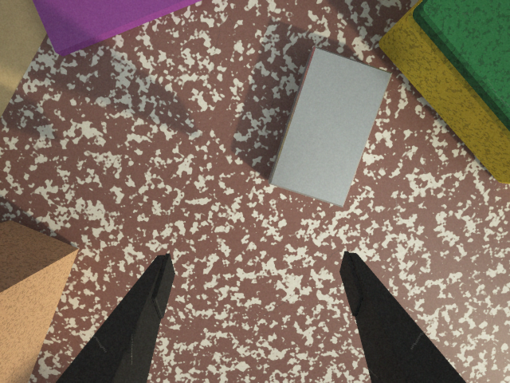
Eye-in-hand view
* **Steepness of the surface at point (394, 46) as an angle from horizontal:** 90°
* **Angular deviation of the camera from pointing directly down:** 8°
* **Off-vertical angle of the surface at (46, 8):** 90°
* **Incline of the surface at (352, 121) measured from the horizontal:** 0°
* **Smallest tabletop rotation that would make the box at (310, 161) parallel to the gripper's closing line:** 72°
